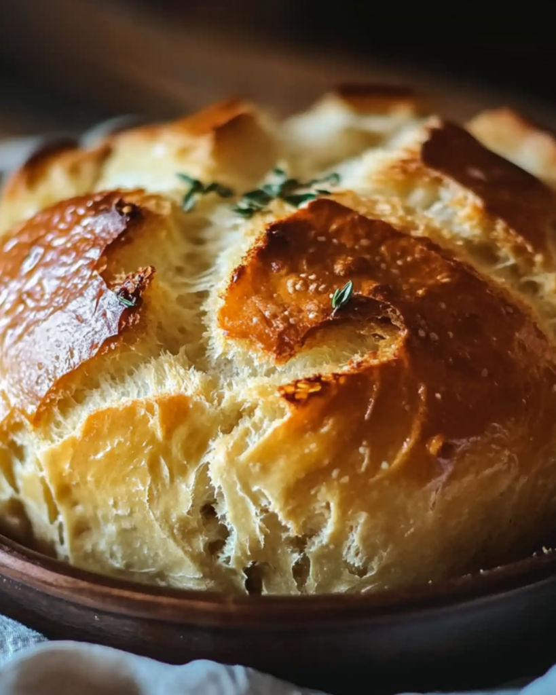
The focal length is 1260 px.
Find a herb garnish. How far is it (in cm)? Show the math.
Location: (282, 193)
Edge pixels: (233, 206), (339, 178)
Size in pixels = sqrt((339 - 233)^2 + (206 - 178)^2) = 110 px
Actual size: about 3.7 cm
Distance = focal length * actual size / size in pixels = 1260 * 3.7 / 110 = 42.4 cm
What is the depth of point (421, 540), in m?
0.36
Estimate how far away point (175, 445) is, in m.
0.37
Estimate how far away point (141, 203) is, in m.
0.42
